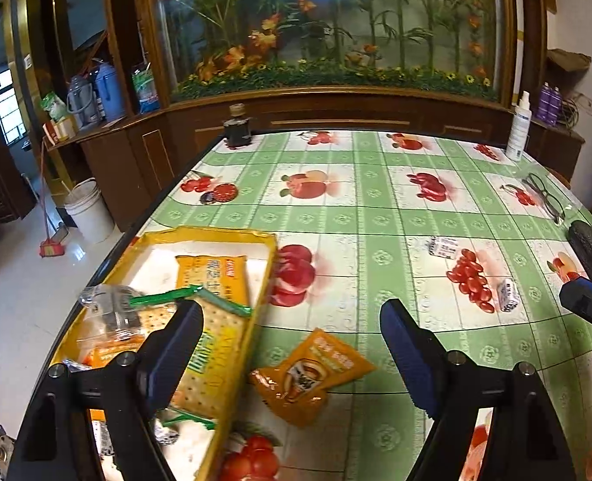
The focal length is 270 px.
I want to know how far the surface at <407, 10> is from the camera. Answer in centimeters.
82.3 centimeters
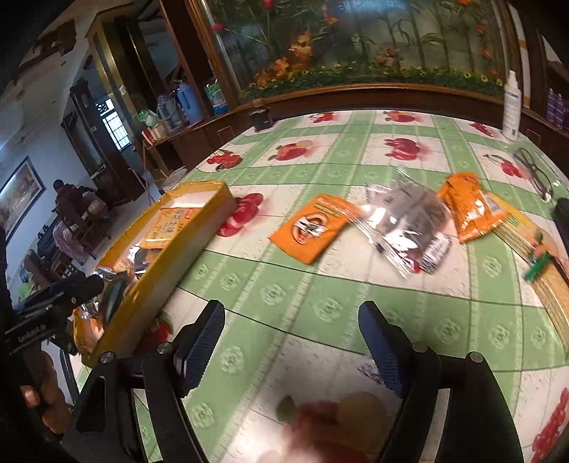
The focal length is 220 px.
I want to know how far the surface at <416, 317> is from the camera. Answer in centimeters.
13.6 centimeters
